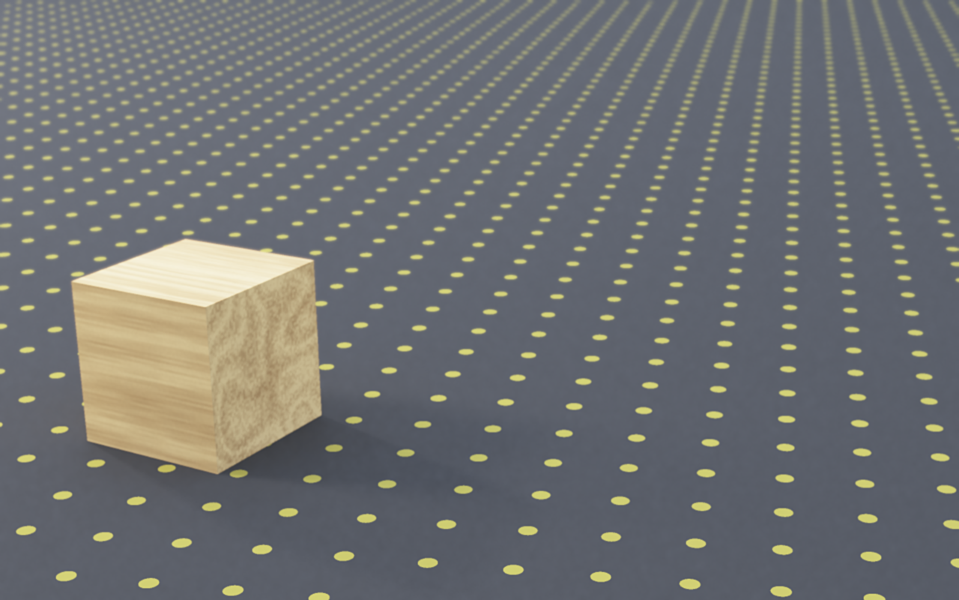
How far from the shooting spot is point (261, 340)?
0.369 meters

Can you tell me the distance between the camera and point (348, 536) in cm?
33.1

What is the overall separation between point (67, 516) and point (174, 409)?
36 mm

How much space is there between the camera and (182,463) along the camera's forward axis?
367 millimetres

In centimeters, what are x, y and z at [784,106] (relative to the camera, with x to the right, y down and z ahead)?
(15.0, -9.5, 76.6)

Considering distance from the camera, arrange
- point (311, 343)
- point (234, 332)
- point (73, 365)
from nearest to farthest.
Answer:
point (234, 332) < point (311, 343) < point (73, 365)

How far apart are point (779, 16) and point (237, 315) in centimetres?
77.4

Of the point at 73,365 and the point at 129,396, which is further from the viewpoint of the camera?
the point at 73,365

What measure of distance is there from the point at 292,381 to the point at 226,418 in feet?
0.083

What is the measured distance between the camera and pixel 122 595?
1.012 ft

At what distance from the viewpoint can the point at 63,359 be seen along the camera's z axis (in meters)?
0.438

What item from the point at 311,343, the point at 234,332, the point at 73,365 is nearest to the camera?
the point at 234,332

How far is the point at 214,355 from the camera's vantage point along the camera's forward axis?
1.165ft

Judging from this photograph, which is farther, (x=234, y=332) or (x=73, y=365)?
(x=73, y=365)

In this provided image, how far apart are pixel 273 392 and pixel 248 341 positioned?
18 mm

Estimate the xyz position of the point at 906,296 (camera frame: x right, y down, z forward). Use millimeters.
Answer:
(131, -1, 480)

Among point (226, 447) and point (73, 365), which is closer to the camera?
point (226, 447)

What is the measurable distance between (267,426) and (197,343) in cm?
3.3

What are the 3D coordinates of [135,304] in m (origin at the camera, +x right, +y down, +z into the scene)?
(-0.080, 0.001, 0.361)

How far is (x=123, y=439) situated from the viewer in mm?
375

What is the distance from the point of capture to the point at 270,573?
316 mm

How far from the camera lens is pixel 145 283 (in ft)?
1.205

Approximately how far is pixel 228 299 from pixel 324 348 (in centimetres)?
8.9
